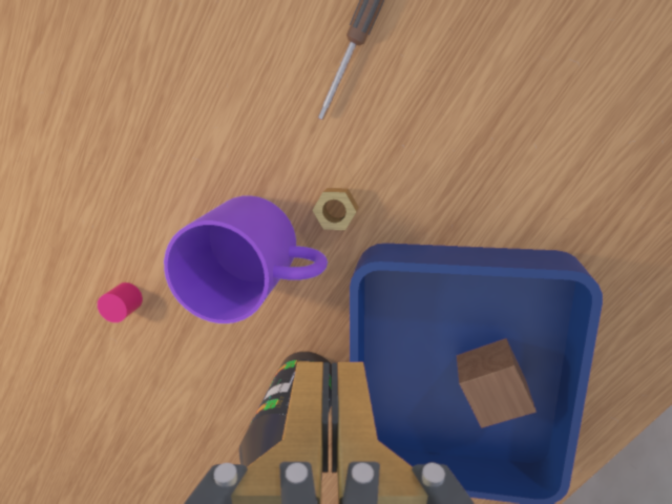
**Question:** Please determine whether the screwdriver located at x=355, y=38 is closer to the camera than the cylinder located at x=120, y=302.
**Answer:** yes

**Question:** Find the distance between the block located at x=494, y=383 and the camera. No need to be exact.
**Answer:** about 40 cm

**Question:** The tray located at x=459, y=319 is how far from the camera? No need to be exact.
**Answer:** about 44 cm

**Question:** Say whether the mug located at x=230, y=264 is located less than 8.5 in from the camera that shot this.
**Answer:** no

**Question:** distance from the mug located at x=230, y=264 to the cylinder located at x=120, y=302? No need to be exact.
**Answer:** about 11 cm

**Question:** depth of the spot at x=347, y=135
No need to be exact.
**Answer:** about 41 cm

